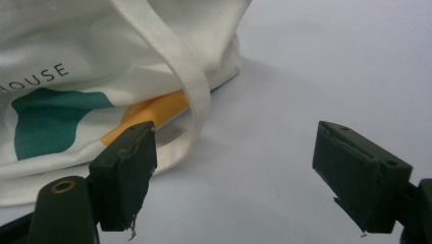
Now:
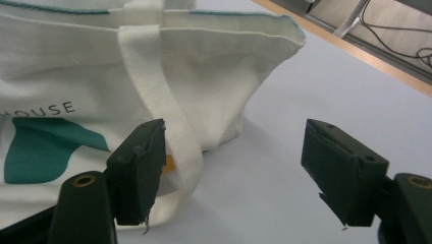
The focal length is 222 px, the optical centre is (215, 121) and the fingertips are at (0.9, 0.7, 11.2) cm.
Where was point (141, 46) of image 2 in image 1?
out of view
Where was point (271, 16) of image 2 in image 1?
out of view
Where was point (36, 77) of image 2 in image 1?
[19, 43]
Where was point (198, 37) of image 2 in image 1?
out of view
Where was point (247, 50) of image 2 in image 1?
out of view
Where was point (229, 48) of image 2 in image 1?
out of view
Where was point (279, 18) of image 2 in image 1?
out of view
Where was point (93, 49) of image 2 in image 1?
out of view
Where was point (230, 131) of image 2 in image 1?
[229, 66]
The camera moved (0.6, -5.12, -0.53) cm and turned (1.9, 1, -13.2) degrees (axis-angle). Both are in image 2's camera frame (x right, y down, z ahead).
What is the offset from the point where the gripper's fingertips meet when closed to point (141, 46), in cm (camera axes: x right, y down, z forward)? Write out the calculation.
In image 1: out of view, so can't triangulate
Depth ≈ 13.5 cm
Right of the camera = (x - centre x) * depth / focal length = (141 - 215) * 13.5 / 222 = -4.5 cm
Down from the camera = (y - centre y) * depth / focal length = (46 - 121) * 13.5 / 222 = -4.6 cm
Offset = (right, down, depth) - fingertips = (-4.5, -4.6, 13.5) - (0.9, 0.7, 11.2) = (-5.4, -5.3, 2.3) cm
If I closed now, would that point be between the fingertips? no
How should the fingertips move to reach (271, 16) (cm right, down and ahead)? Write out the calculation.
In image 1: out of view, so can't triangulate
Depth ≈ 15.4 cm
Right of the camera = (x - centre x) * depth / focal length = (271 - 215) * 15.4 / 222 = 3.9 cm
Down from the camera = (y - centre y) * depth / focal length = (16 - 121) * 15.4 / 222 = -7.3 cm
Offset = (right, down, depth) - fingertips = (3.9, -7.3, 15.4) - (0.9, 0.7, 11.2) = (3.0, -8.0, 4.2) cm
If I closed now, would that point be between the fingertips? no
